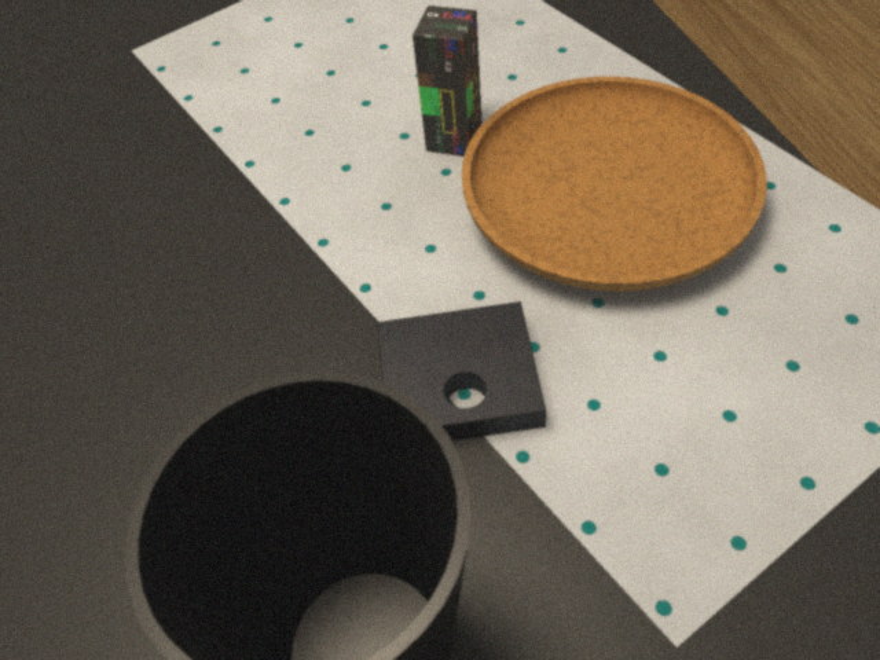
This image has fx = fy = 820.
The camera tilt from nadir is 37 degrees.
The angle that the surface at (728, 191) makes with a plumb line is 65 degrees.
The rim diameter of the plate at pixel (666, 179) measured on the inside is 5.2 inches.
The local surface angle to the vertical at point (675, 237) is 90 degrees.
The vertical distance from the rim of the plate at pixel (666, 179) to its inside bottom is 0.6 inches.
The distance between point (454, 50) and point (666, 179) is 4.7 inches.
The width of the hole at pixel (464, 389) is 0.7 inches.
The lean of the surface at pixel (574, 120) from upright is 67 degrees.
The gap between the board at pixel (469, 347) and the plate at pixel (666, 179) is 0.6 inches.
